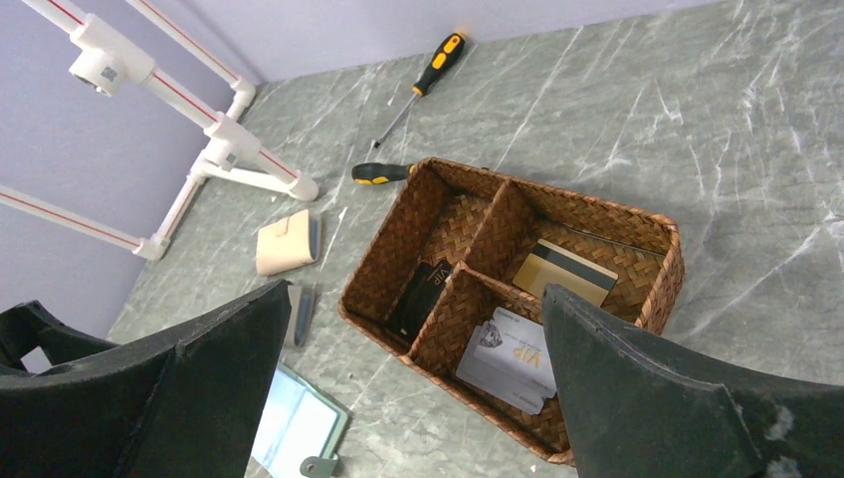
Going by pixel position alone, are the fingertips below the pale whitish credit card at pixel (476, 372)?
No.
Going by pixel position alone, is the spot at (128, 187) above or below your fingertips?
The spot at (128, 187) appears above the fingertips in the frame.
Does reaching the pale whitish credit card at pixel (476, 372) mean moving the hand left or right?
Pretty sure it's right.
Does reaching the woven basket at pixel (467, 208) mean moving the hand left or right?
Pretty sure it's right.
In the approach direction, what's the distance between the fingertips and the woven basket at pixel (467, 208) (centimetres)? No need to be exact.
27 cm in the pointing direction.
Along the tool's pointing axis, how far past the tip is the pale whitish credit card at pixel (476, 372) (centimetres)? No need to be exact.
Close to 8 cm.
